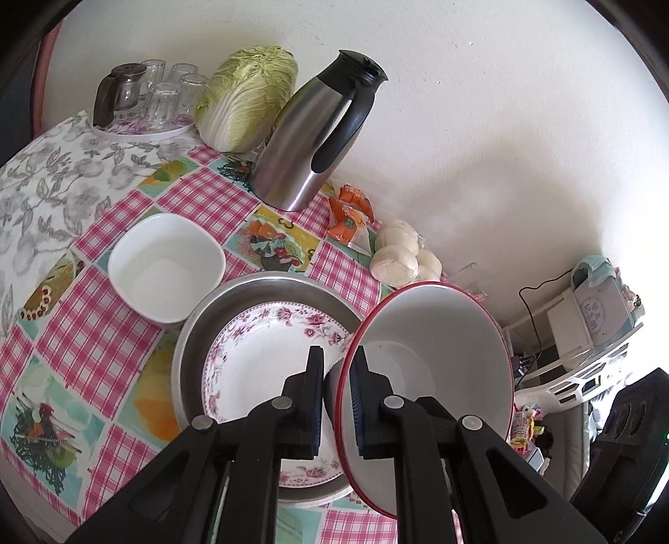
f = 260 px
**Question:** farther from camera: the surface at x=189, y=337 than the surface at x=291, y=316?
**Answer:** No.

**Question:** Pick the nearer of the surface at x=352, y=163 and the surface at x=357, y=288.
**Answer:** The surface at x=357, y=288.

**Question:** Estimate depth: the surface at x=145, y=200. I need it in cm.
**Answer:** 26.8 centimetres.

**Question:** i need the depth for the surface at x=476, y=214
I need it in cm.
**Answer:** 53.5 centimetres.

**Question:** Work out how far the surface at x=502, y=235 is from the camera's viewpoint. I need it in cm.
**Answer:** 54.8 centimetres.

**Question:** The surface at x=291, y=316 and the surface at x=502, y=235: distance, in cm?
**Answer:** 58.3 centimetres.

